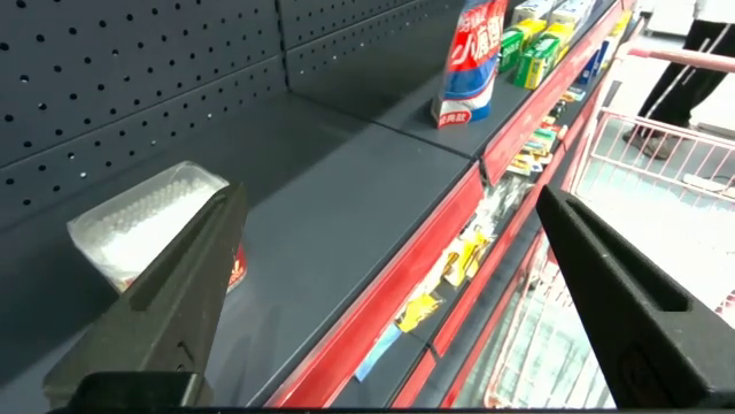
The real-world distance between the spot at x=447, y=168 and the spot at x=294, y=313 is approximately 23 cm.
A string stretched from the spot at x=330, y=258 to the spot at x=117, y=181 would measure 27 cm.
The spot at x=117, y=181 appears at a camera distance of 41 cm.
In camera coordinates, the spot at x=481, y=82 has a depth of 43 cm.
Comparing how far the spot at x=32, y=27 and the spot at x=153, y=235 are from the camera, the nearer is the spot at x=153, y=235.
